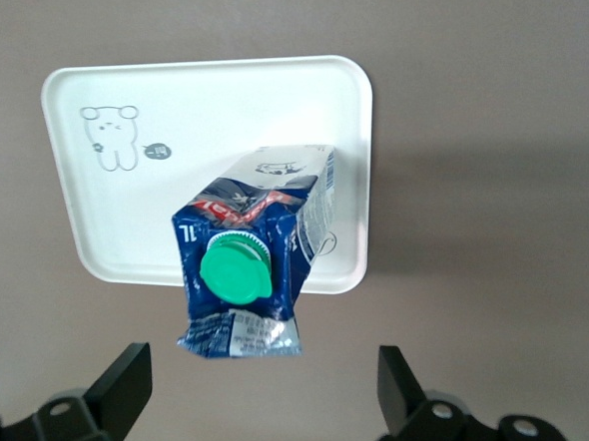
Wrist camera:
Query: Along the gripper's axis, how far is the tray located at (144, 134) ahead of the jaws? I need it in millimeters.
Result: 215
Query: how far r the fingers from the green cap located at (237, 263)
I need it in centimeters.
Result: 4.1
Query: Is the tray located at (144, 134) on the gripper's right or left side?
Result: left
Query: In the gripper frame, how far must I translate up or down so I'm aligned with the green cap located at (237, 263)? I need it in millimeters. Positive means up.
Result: 37
